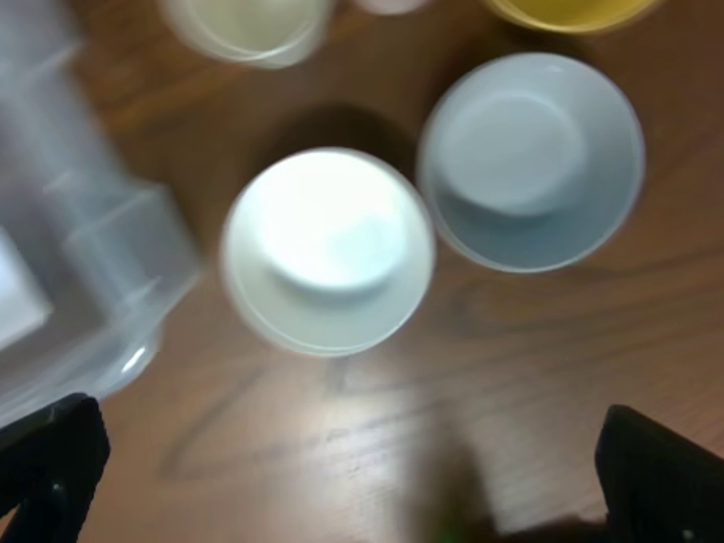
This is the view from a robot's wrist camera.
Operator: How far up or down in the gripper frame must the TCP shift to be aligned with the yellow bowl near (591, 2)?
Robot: 81mm up.
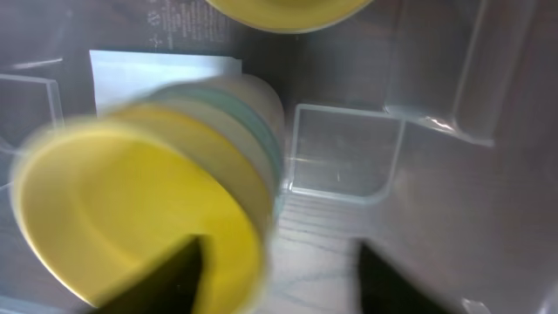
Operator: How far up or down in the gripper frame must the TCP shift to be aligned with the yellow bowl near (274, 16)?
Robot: 76mm up.
